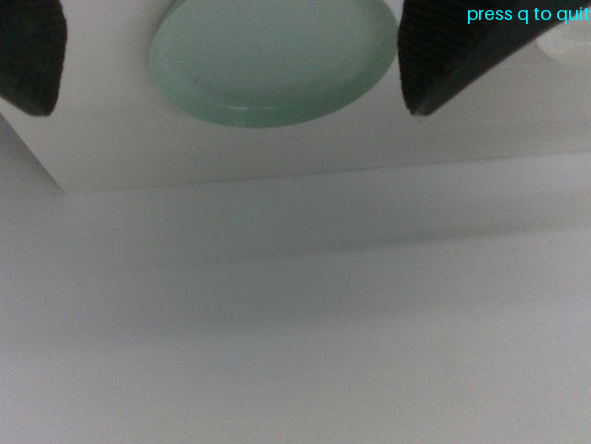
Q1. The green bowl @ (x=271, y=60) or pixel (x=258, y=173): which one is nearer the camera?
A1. green bowl @ (x=271, y=60)

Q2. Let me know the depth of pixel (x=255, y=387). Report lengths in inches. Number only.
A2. 23

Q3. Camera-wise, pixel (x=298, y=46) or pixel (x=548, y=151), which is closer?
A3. pixel (x=298, y=46)

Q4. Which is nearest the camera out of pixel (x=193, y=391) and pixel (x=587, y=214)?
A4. pixel (x=193, y=391)

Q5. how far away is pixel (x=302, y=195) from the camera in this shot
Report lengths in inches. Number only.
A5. 26

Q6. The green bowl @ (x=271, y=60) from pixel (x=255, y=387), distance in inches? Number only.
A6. 13

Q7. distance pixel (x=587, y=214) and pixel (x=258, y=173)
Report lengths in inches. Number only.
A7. 16

